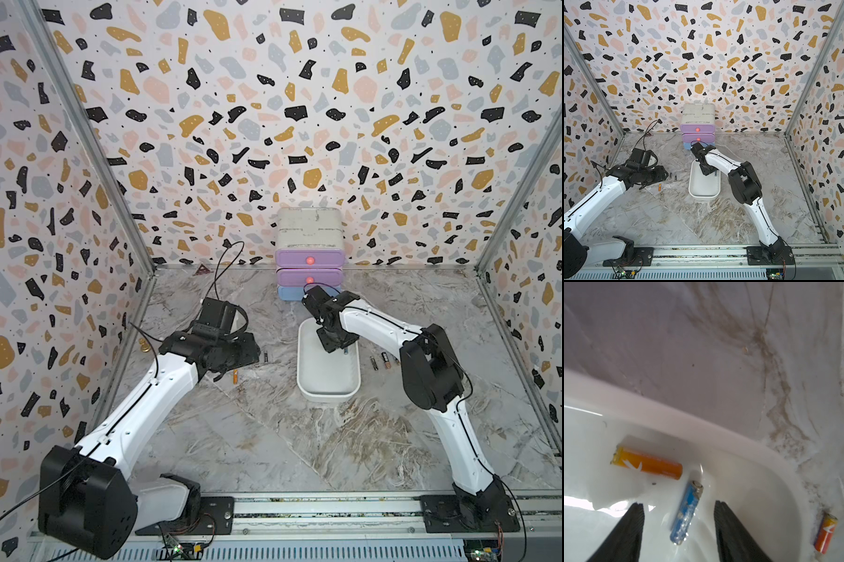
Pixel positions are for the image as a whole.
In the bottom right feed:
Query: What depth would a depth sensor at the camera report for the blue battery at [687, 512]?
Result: 4.5 inches
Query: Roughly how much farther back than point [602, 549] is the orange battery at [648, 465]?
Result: 1.5 inches
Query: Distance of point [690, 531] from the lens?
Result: 5.0 inches
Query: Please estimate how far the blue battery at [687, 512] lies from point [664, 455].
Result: 1.7 inches
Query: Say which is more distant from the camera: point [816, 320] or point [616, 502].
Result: point [816, 320]
